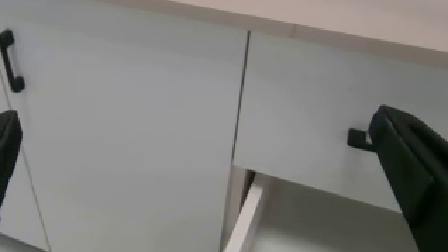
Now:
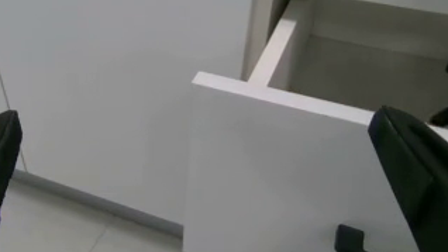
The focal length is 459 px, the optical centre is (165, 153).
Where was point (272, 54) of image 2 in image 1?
[243, 225]
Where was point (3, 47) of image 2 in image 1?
[37, 171]
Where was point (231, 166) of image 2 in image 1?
out of view
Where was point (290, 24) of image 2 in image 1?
[259, 194]
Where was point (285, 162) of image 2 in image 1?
out of view
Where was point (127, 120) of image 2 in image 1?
[135, 231]
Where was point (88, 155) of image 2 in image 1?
[103, 248]
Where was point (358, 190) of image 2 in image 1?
out of view
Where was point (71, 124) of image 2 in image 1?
[90, 227]
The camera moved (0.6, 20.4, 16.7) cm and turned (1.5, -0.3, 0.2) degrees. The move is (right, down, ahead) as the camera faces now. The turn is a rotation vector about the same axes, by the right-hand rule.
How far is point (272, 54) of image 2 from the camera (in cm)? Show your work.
Match in image 1: (243, 225)
Lens distortion: small
Without the rotation = (243, 225) rotated by (-1.5, 0.3, -0.2) degrees = (246, 237)
Shift in y = 237 - 54 = 183 px
Pixels from centre = 237 - 153 = 84 px
Depth = (focal length × move down - pixels from centre × move ahead) / shift = (459 × 20.4 - 84 × 16.7) / 183 = (9363.6 - 1402.8) / 183 = 7960.8 / 183 = 43.5 cm
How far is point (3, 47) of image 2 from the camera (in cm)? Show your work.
Match in image 1: (37, 171)
Lens distortion: small
Without the rotation = (37, 171) rotated by (-1.5, 0.3, -0.2) degrees = (39, 183)
Shift in y = 183 - 47 = 136 px
Pixels from centre = 183 - 153 = 30 px
Depth = (focal length × move down - pixels from centre × move ahead) / shift = (459 × 20.4 - 30 × 16.7) / 136 = (9363.6 - 501) / 136 = 8862.6 / 136 = 65.2 cm
